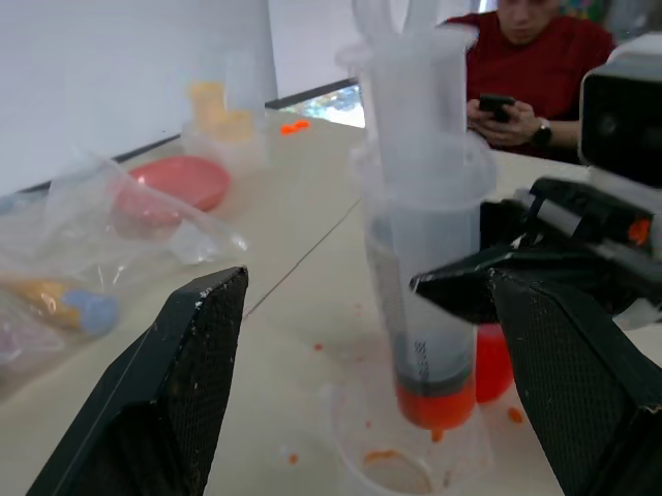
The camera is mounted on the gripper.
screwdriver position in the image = screwdriver not found
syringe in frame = true
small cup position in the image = (409, 470)
